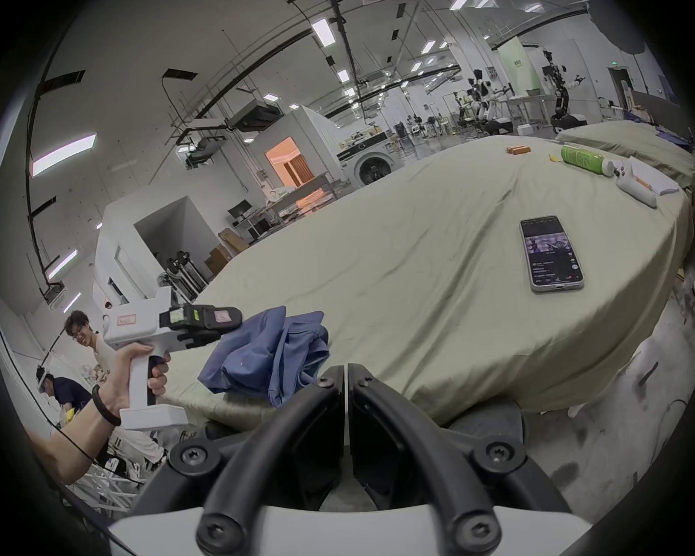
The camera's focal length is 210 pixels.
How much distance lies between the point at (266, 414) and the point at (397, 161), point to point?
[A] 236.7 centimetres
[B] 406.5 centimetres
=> [A]
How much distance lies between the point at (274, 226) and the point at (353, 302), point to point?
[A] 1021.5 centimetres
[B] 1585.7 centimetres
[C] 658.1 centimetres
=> [C]
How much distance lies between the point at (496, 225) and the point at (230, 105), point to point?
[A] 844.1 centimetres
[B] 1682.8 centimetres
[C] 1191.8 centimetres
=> [A]
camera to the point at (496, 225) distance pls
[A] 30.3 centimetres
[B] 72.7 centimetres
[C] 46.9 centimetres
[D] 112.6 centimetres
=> [A]
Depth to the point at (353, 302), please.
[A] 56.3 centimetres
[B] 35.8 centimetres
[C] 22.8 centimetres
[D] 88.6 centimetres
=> [B]
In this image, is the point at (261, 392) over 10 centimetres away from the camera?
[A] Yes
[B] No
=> [A]
